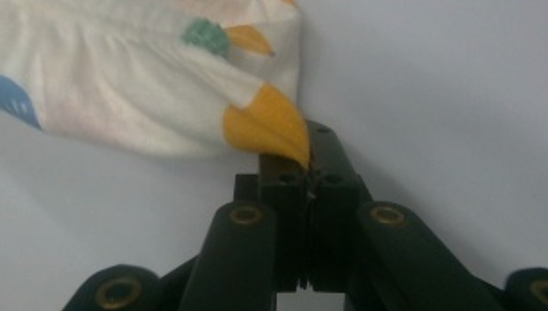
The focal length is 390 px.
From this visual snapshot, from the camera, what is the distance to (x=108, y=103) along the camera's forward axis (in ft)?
0.298

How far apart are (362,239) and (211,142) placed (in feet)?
0.135

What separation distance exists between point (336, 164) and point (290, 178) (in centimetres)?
1.0

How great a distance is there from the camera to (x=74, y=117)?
9.0cm

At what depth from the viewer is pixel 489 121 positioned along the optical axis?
136mm

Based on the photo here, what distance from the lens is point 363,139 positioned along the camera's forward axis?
13.6 cm

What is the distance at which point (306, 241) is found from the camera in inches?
3.19

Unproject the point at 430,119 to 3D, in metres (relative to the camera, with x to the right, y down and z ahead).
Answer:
(0.054, -0.013, 0.137)

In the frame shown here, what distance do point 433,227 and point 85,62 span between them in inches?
4.40

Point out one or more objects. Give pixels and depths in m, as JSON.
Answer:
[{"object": "garment", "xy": [97, 71], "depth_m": 0.092}]

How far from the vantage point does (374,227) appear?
0.069m

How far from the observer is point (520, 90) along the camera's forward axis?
13.9 centimetres

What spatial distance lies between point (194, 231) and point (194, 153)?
43 mm

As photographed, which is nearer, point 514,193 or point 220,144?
point 220,144

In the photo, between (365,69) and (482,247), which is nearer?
(482,247)

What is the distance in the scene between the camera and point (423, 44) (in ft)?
0.482

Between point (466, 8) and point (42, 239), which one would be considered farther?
point (466, 8)

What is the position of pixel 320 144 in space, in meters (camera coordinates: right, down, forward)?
(0.011, -0.003, 0.092)
